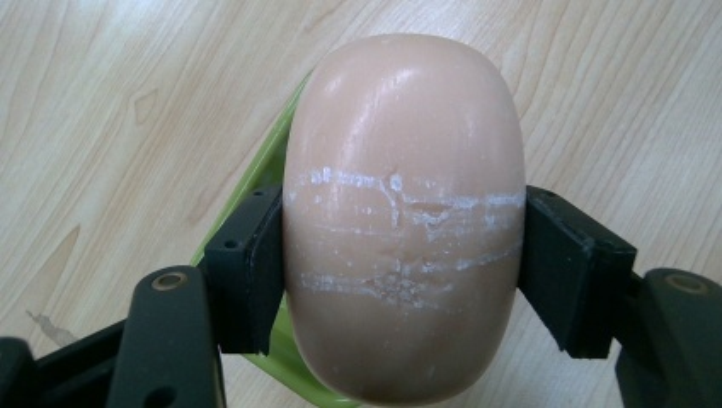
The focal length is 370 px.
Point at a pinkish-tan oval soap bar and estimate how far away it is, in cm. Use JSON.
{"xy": [404, 179], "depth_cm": 6.7}
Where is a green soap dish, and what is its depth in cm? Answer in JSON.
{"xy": [285, 364], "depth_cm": 14.8}
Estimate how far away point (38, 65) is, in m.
0.208
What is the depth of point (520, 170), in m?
0.075
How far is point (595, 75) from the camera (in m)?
0.178
